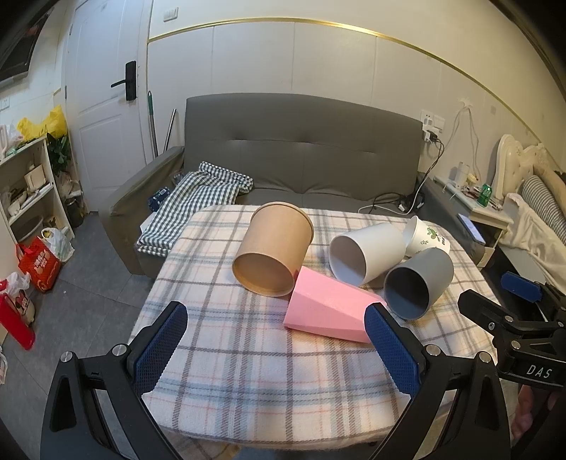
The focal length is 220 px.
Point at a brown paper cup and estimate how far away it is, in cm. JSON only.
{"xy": [270, 256], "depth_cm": 21.5}
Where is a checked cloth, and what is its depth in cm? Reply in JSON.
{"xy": [242, 379], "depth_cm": 17.5}
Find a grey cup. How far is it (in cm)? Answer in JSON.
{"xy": [413, 285], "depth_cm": 26.0}
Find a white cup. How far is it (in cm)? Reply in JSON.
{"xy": [352, 259], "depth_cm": 28.2}
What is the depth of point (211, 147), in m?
0.922
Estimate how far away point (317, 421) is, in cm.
14.2
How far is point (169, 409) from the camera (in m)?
0.138
